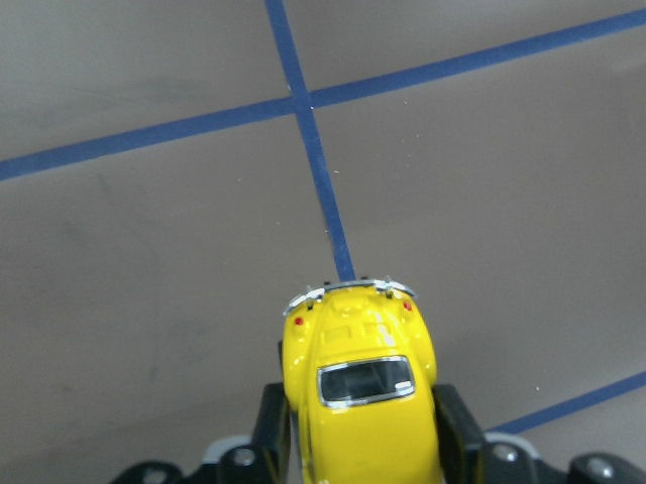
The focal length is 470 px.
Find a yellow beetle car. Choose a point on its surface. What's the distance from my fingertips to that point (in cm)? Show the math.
Where the fingertips would meet: pixel (359, 410), depth ≈ 16.0 cm
Yellow beetle car: pixel (359, 370), depth ≈ 12.7 cm
Ahead = object depth - fingertip depth = 12.7 - 16.0 = -3.3 cm
Right of the fingertips ≈ -0.2 cm
Down from the fingertips ≈ -2.3 cm
Straight-line distance = √(ahead² + right² + down²) = √((-3.3)² + (-0.2)² + (-2.3)²) = 4.0 cm
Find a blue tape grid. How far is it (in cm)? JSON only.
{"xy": [304, 101], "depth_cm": 27.5}
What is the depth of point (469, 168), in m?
0.29
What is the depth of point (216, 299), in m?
0.28
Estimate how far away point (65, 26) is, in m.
0.25
